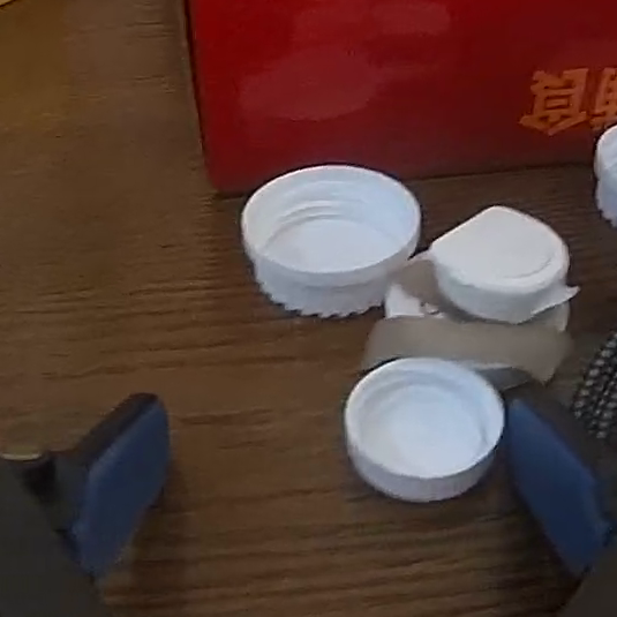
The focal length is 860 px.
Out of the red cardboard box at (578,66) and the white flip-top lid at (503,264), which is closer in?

the white flip-top lid

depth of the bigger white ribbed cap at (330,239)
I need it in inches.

7.7 in

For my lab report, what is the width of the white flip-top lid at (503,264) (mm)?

28 mm

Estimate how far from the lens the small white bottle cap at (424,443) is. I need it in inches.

6.0 in

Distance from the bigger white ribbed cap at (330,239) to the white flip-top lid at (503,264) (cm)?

4.1 cm

